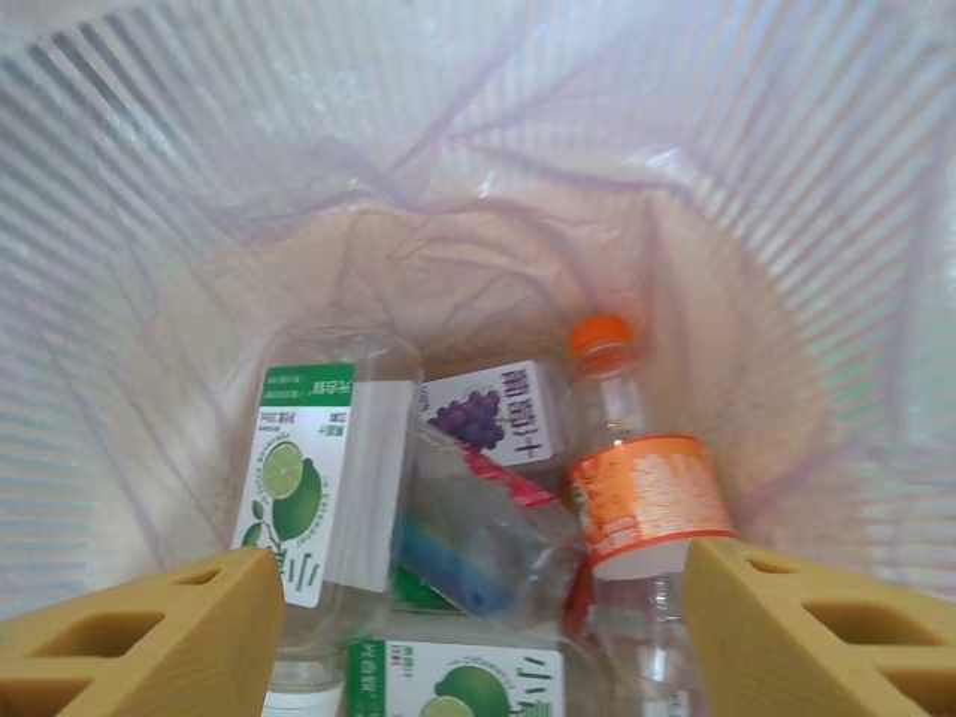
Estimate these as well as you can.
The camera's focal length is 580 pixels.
would 20 centimetres of forward travel leave the gripper short of the orange-labelled bottle at (650, 501)
Answer:
no
Is the lime-labelled bottle at (299, 501) located at the right of the gripper, in this picture?
Answer:
no
lateral delta fingertips to the orange-labelled bottle at (650, 501)
Roughly is fine.
Answer:
6 centimetres right
